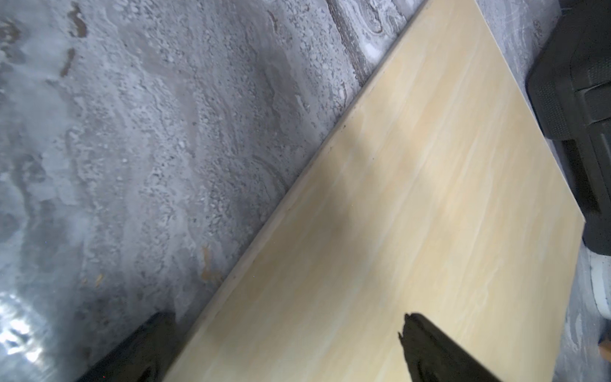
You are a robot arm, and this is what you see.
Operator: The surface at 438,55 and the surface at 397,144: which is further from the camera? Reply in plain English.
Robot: The more distant is the surface at 438,55.
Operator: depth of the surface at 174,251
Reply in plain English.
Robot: Roughly 9.2 cm.
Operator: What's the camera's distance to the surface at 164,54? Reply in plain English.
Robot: Roughly 9.2 cm from the viewpoint.
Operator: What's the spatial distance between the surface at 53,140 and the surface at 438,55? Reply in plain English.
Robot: About 20.7 cm apart.
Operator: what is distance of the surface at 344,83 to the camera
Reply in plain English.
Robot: 13.4 cm or so.
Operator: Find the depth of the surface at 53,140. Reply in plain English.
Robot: I'd estimate 7.6 cm.
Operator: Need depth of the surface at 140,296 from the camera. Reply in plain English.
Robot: 8.6 cm, roughly.
